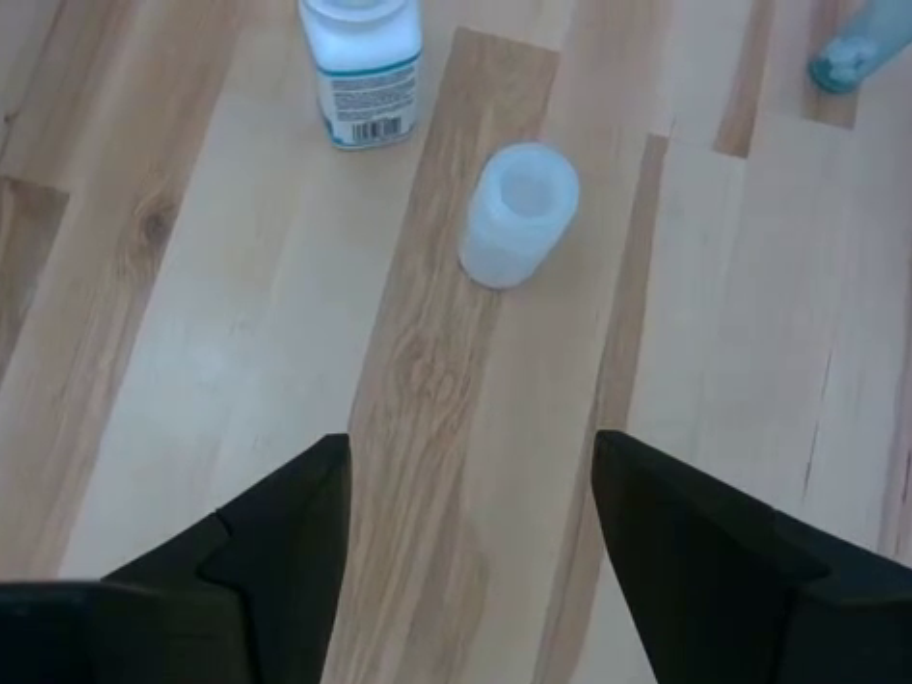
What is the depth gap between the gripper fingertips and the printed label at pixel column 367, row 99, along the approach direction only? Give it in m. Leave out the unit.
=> 0.143
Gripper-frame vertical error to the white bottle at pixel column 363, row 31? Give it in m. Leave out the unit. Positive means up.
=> 0.083
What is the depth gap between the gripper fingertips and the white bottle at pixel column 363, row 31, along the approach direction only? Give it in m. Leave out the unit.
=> 0.116
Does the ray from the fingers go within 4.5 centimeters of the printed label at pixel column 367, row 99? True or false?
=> False.
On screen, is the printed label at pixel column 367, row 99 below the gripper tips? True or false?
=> False.
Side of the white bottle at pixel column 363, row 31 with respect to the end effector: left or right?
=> left
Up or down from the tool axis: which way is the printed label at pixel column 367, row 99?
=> up
